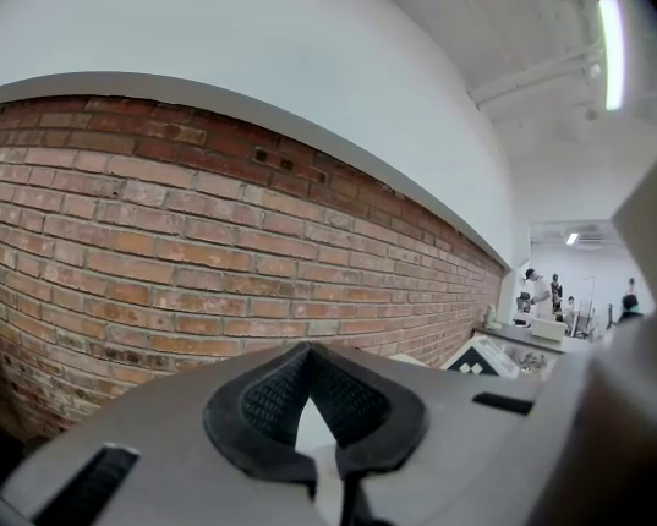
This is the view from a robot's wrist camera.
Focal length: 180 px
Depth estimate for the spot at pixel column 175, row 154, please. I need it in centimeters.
I'd estimate 32.3 centimeters.
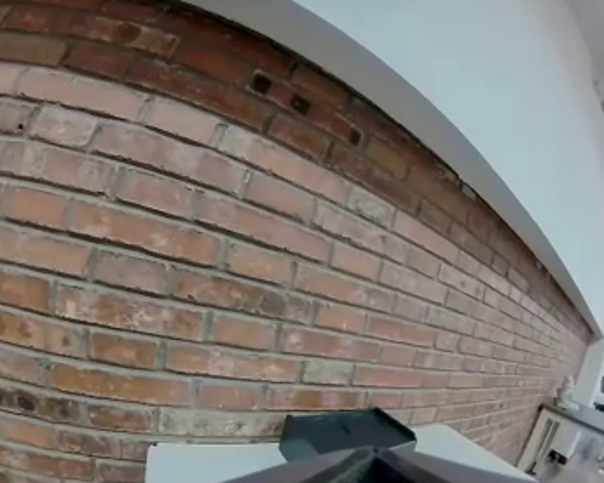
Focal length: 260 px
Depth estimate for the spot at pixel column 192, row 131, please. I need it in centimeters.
I'd estimate 43.2 centimeters.
